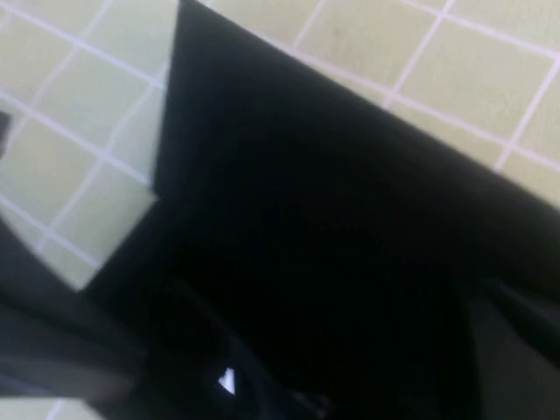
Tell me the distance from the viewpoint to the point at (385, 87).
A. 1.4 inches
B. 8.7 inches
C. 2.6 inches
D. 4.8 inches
B
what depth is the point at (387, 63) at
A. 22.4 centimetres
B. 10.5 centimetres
A
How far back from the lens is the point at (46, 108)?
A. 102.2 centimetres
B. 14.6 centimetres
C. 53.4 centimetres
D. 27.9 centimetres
D
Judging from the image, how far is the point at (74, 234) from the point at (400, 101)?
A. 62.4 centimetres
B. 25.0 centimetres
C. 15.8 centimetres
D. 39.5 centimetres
C
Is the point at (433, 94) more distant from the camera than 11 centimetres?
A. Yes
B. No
A
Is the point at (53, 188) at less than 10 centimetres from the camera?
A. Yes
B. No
B
